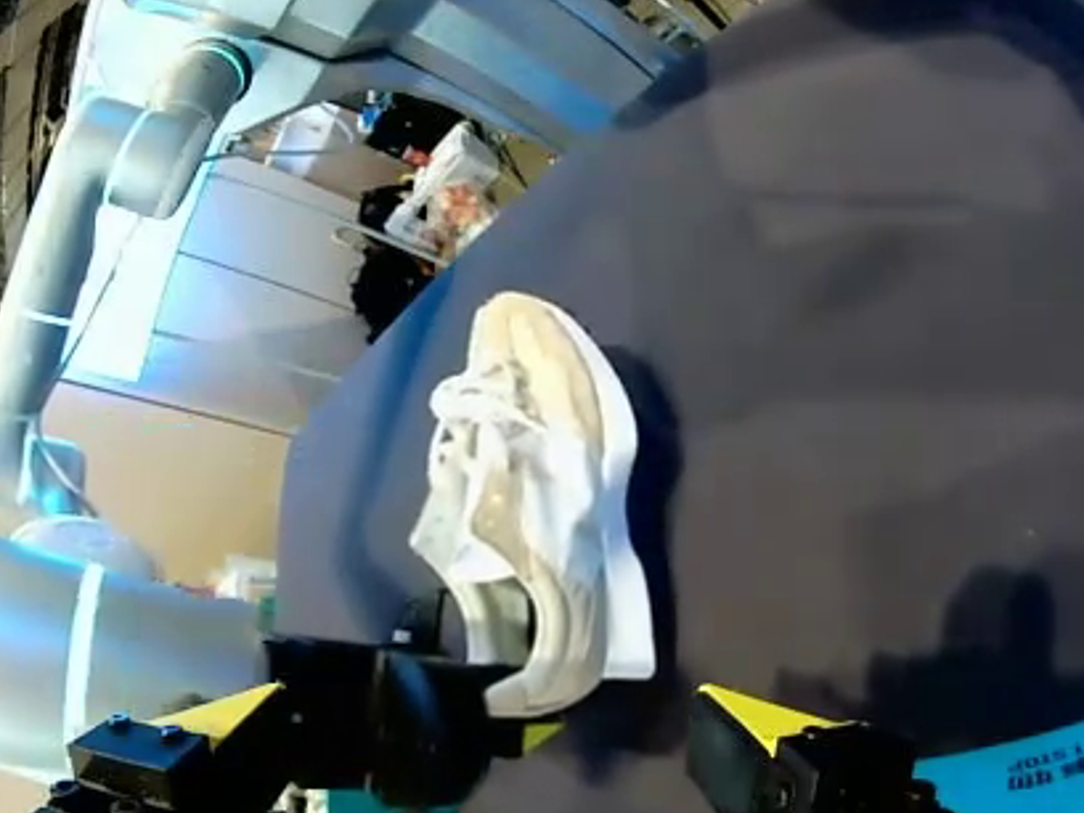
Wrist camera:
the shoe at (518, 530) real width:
13 cm.
